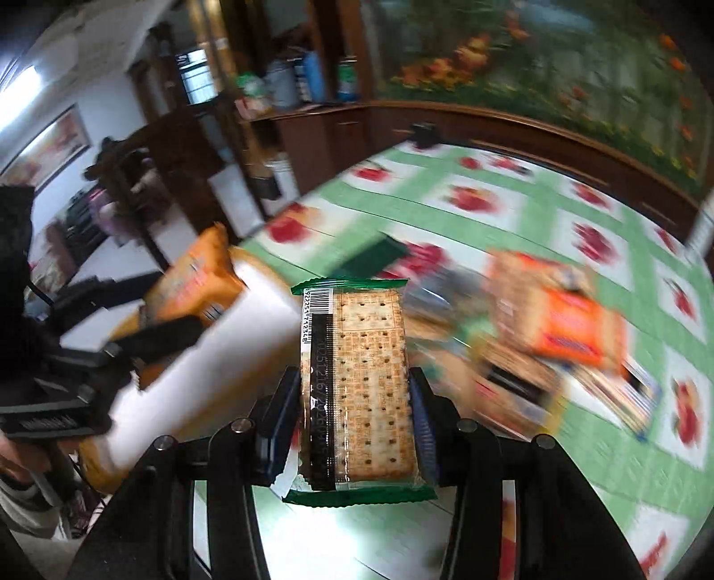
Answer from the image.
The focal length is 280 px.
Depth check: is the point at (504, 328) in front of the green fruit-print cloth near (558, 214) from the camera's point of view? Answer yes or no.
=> Yes
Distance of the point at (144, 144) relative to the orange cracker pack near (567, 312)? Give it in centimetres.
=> 81.6 cm
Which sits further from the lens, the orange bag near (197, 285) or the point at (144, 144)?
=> The point at (144, 144)
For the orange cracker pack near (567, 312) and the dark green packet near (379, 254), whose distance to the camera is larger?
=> The dark green packet
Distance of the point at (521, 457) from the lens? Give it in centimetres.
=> 6.1 cm
